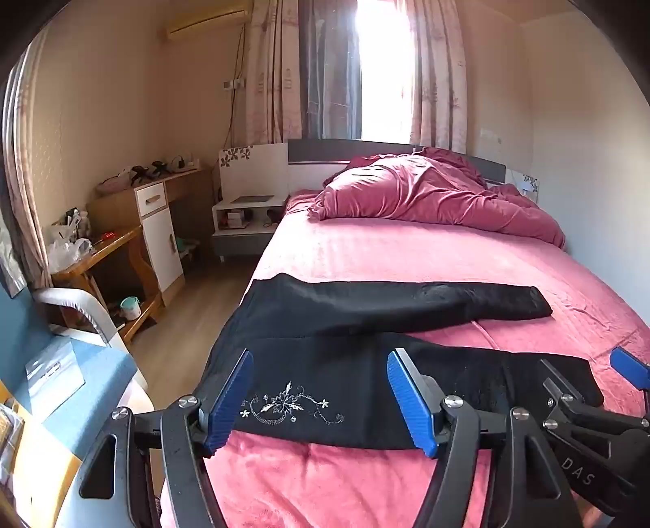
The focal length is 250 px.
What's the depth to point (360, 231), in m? 1.02
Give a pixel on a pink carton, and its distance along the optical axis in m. No pink carton in this image
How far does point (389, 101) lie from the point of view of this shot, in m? 1.57
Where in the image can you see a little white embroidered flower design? (291, 406)
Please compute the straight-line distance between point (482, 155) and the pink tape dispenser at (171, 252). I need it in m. Not in the image
